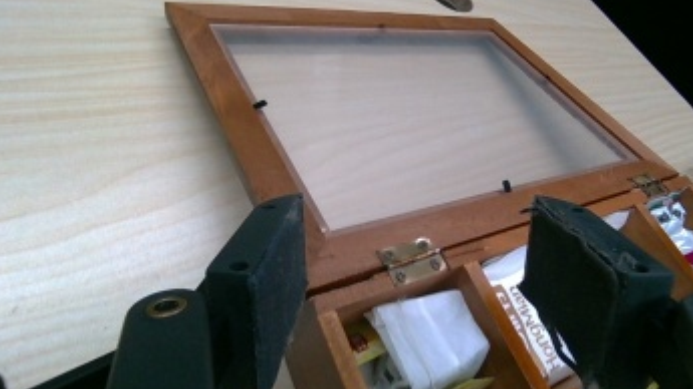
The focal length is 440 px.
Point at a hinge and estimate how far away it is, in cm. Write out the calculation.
Pixel: (412, 259)
Endpoints: (406, 243), (418, 279)
Span in the image = √((418 − 406)² + (279 − 243)²) = 38 px
Actual span ≈ 1.5 cm
Depth = focal length × actual span ÷ span in the image = 440 × 1.5 ÷ 38 = 17.4 cm
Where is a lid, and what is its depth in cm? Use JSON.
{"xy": [398, 115], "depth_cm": 28.0}
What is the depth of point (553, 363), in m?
0.177
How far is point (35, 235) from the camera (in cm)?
16.3
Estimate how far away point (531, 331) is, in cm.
18.2
